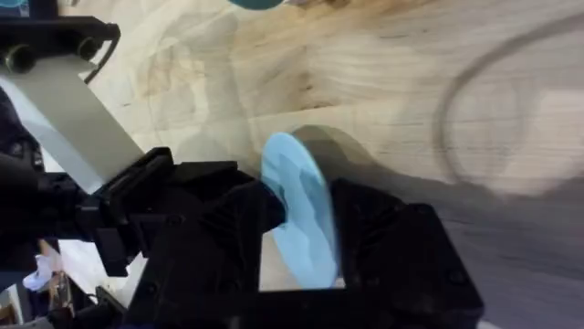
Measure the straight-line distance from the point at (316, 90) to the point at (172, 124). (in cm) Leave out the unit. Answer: 23.0
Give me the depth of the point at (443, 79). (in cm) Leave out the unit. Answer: 17.3
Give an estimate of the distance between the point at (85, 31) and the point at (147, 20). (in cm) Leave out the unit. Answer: 14.6
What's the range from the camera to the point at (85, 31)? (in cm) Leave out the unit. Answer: 27.3
